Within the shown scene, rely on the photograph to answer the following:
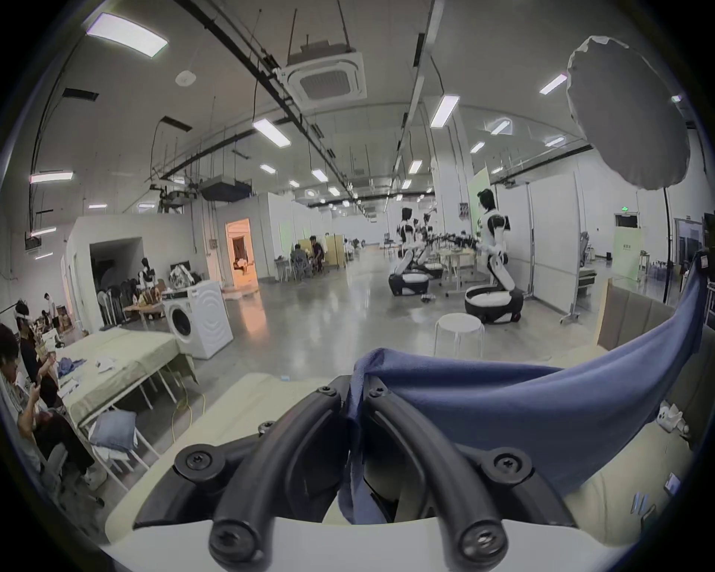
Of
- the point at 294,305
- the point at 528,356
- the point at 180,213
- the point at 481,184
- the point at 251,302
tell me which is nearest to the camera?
the point at 528,356

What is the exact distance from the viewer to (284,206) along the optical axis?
7169 millimetres

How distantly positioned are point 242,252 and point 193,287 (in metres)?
5.88

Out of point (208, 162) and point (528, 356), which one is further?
point (208, 162)

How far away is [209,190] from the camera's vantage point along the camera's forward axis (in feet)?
16.29

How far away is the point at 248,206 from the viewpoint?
636.5 cm

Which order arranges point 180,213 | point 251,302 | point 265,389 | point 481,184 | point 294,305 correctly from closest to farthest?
point 265,389, point 481,184, point 294,305, point 251,302, point 180,213

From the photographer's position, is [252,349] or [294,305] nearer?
[252,349]

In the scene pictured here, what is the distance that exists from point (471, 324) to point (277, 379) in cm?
126.8

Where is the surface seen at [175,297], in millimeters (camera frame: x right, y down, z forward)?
(-2027, 119, 1787)

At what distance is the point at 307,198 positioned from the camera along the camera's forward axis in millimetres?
7670

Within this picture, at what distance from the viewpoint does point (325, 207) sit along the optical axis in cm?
747.9

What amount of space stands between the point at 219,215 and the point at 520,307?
8.83m

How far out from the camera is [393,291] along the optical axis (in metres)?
3.79

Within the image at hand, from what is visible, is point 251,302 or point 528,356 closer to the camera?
point 528,356

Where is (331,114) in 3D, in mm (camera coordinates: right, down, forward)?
(-819, -5298, 5056)

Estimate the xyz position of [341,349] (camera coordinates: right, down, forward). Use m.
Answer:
(-0.176, 0.666, 2.175)

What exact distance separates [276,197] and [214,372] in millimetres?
6544

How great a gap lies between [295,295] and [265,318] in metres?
1.49

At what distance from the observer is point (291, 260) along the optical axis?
6.79 meters

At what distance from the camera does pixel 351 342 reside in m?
2.32

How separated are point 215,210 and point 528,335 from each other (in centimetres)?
915.1

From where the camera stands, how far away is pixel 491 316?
2092 mm
